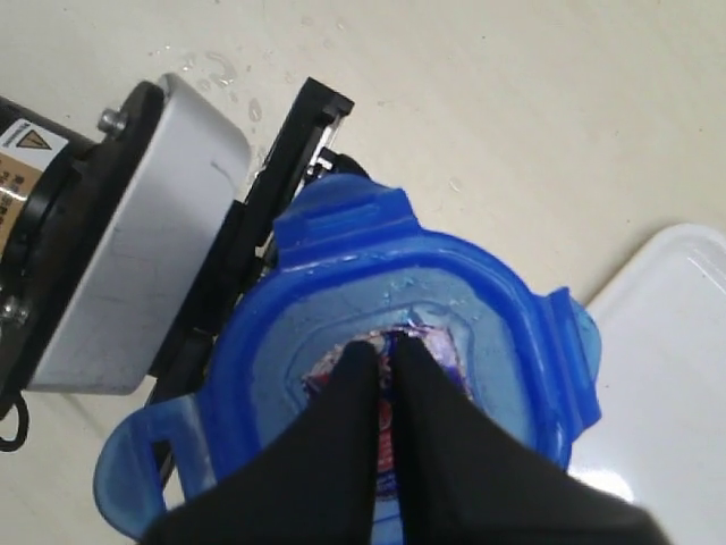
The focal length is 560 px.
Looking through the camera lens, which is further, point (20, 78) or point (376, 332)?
point (20, 78)

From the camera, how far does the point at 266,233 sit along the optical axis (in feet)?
0.53

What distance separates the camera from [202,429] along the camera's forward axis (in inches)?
4.93

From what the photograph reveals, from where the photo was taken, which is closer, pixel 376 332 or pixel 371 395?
pixel 371 395

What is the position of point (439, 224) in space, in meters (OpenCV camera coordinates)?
(0.045, -0.015, 0.322)

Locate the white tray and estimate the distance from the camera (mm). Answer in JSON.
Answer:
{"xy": [681, 329], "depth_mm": 334}

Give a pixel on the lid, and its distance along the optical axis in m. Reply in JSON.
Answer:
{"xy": [505, 342], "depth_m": 0.133}

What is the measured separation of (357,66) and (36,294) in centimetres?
23.8

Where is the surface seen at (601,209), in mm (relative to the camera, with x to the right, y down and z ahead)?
(142, -24, 333)

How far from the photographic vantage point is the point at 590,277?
0.33 meters

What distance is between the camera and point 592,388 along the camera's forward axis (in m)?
0.14

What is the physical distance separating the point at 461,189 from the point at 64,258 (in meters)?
0.24

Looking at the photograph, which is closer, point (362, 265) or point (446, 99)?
point (362, 265)

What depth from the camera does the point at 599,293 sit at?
0.32m

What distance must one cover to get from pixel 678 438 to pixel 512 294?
0.27 m

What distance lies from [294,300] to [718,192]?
0.32 metres

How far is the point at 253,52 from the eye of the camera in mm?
311

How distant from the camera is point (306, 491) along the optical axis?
0.06 m

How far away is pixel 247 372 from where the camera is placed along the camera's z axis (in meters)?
0.13
